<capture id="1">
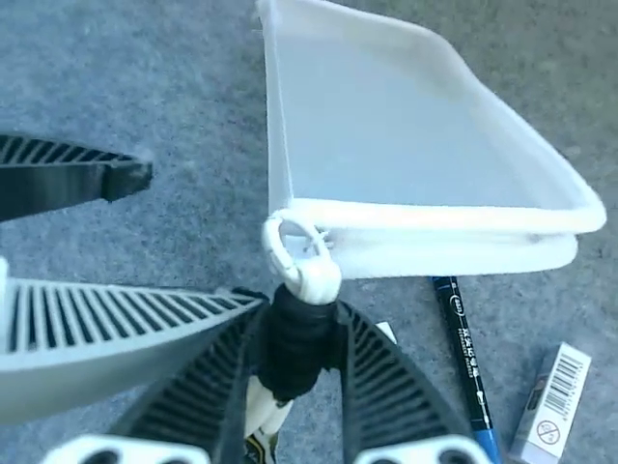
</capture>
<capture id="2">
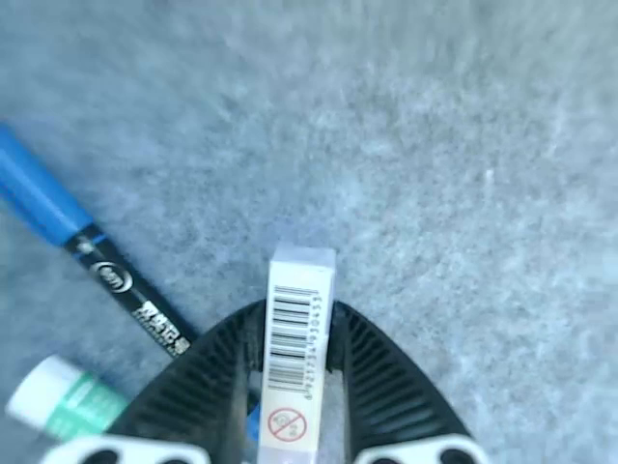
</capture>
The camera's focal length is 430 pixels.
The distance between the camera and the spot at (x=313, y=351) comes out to 11.6 centimetres.
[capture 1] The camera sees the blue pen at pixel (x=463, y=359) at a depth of 22.2 centimetres.
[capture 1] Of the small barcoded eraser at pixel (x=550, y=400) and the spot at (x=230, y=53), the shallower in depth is the small barcoded eraser at pixel (x=550, y=400).
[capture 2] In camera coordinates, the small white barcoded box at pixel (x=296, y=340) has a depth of 11.5 centimetres.
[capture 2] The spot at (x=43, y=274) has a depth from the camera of 13.5 centimetres.
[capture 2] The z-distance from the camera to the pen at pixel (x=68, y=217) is 12.1 centimetres.
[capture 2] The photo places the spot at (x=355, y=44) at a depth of 11.4 centimetres.
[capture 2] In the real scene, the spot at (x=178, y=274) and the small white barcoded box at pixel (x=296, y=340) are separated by 4.5 centimetres, point to point.
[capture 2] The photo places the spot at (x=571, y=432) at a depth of 14.3 centimetres.
